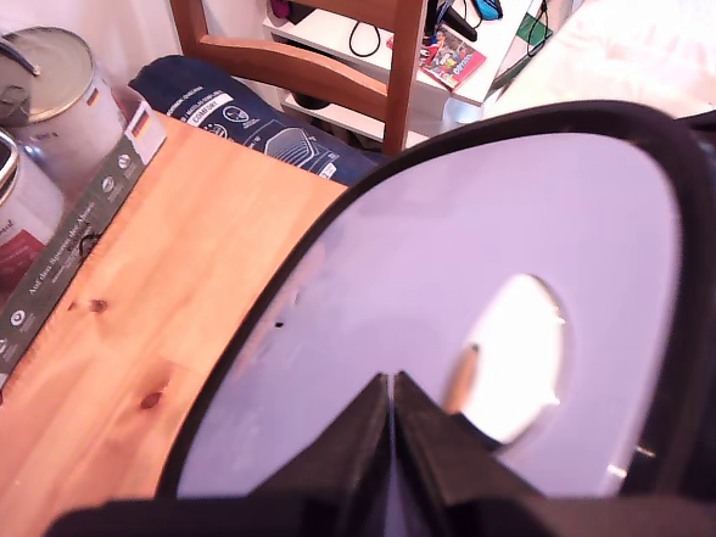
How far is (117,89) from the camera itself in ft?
1.63

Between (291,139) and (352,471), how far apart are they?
620 mm

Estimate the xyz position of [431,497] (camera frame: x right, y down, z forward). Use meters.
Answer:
(0.011, 0.034, 0.083)

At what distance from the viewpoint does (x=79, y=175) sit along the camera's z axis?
18.83 inches

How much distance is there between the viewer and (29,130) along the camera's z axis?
428 millimetres

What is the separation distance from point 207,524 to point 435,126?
1.13 metres

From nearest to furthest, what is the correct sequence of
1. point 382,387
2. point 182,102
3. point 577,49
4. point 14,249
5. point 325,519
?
point 325,519
point 382,387
point 14,249
point 182,102
point 577,49

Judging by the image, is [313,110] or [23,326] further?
[313,110]

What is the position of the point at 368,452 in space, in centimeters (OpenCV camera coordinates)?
(0.2, 3.1, 9.4)

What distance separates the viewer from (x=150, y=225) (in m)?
0.53

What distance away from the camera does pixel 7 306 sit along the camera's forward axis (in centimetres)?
43.5

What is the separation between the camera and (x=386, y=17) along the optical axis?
0.63 metres

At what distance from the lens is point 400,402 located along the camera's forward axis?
11.3 cm

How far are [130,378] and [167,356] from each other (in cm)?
3.3

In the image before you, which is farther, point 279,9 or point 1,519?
point 279,9

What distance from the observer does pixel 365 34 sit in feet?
3.59

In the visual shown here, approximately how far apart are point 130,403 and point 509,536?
0.46 m

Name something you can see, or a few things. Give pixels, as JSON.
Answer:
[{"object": "wooden chair", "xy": [326, 57]}]
